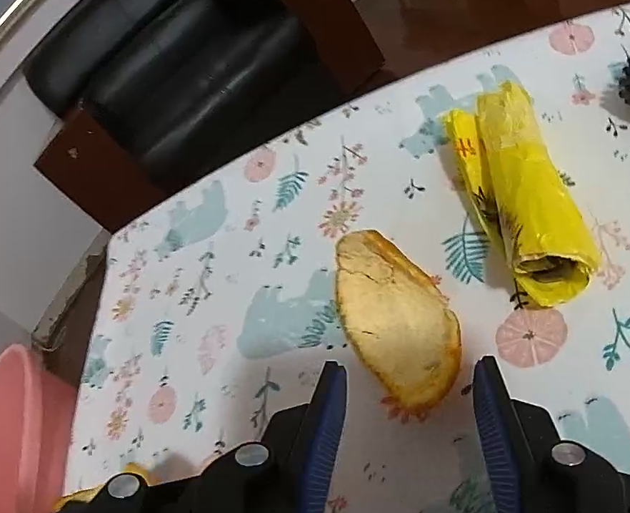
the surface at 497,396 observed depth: 9.3cm
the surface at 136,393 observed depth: 23.0cm
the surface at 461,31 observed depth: 119.9cm
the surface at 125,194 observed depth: 103.4cm
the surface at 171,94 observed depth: 117.9cm
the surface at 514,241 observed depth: 11.9cm
